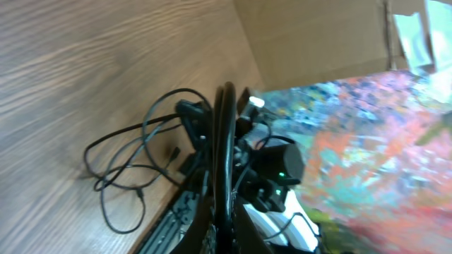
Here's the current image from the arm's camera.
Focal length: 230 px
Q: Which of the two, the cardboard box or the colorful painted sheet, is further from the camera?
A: colorful painted sheet
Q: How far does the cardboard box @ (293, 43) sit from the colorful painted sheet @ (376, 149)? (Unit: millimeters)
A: 573
